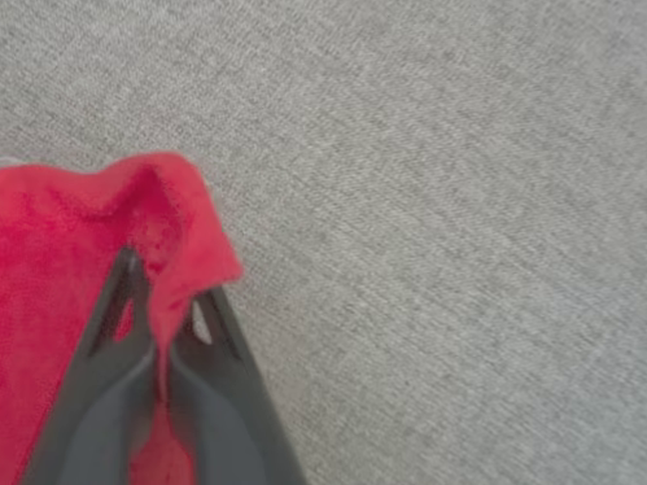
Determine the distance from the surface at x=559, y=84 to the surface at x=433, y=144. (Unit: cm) 4.0 cm
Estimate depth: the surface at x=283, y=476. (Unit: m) 0.067 m
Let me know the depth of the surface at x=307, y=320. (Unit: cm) 16.6 cm
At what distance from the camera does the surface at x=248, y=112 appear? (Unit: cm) 16.8 cm
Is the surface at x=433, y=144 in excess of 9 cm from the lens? Yes
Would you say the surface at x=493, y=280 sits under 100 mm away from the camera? No
